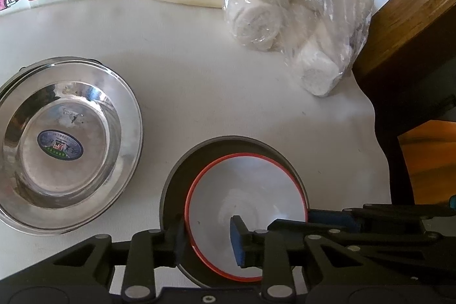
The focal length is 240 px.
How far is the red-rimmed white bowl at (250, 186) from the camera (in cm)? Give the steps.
Actual span ≈ 8.7 cm
Opposite edges: (202, 261), (278, 163)
Span in pixels = √((278 - 202)² + (261 - 163)²) = 124 px
Distance from the camera = focal length × actual span / span in pixels = 240 × 8.7 / 124 = 16.8 cm
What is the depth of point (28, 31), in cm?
22.0
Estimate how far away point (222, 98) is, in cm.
27.1
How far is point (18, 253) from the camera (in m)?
0.162
